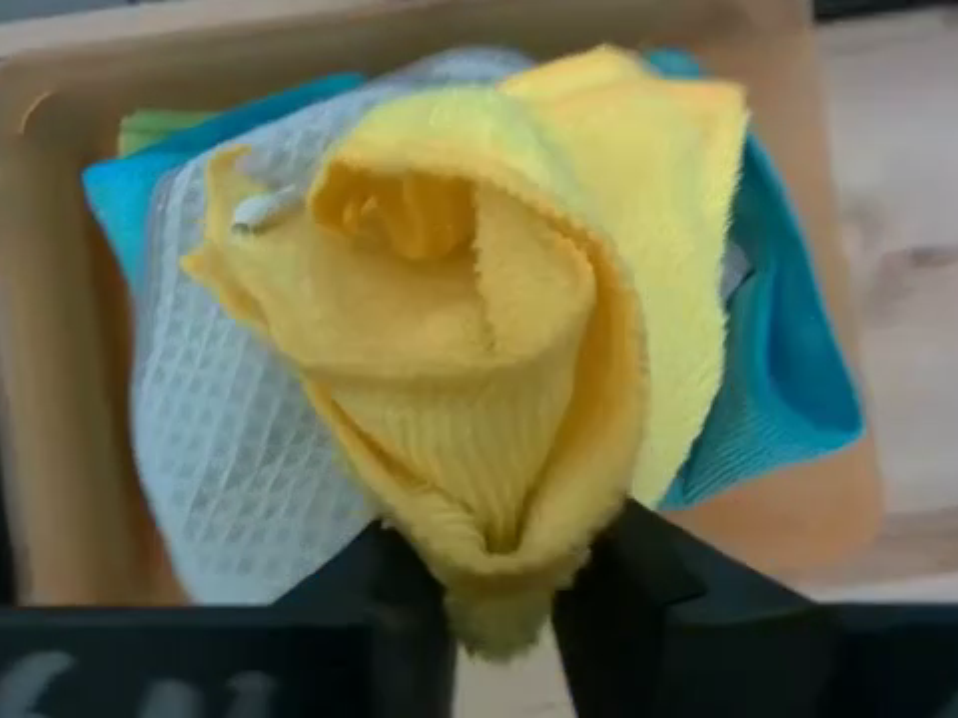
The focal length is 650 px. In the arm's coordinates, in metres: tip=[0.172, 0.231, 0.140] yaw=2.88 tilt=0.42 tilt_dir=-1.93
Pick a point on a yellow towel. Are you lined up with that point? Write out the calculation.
Yellow towel: at (505, 318)
Spot straight below the gripper: (492, 478)
Gap right in the image ≈ -0.002 m
Gap up in the image ≈ 0.022 m
Image right, in the arm's axes = (cos(yaw), sin(yaw)) = (cos(2.88), sin(2.88)) = (-0.966, 0.259)
Image up, in the arm's axes = (-sin(yaw), cos(yaw)) = (-0.259, -0.966)
Move = gap right × image right + gap up × image up = -0.002 × (-0.966, 0.259) + 0.022 × (-0.259, -0.966) = (-0.004, -0.022) m
Target = tip + move = (0.172, 0.231) + (-0.004, -0.022) = (0.168, 0.209) m
Length of the move = √((-0.004)² + (-0.022)²) = 0.022 m
Lined up (within 0.02 m)? 0.022 ≥ 0.02, so no
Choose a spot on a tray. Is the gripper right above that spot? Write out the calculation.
Tray: at (28, 399)
Spot straight below the gripper: (492, 478)
Gap right in the image ≈ -0.140 m
Gap up in the image ≈ 0.014 m
Image right, in the arm's axes = (cos(yaw), sin(yaw)) = (cos(2.88), sin(2.88)) = (-0.966, 0.259)
Image up, in the arm's axes = (-sin(yaw), cos(yaw)) = (-0.259, -0.966)
Move = gap right × image right + gap up × image up = -0.140 × (-0.966, 0.259) + 0.014 × (-0.259, -0.966) = (0.132, -0.050) m
Target = tip + move = (0.172, 0.231) + (0.132, -0.050) = (0.304, 0.181) m
Length of the move = √(0.132² + (-0.050)²) = 0.141 m
Lined up (within 0.02 m)? 0.141 ≥ 0.02, so no
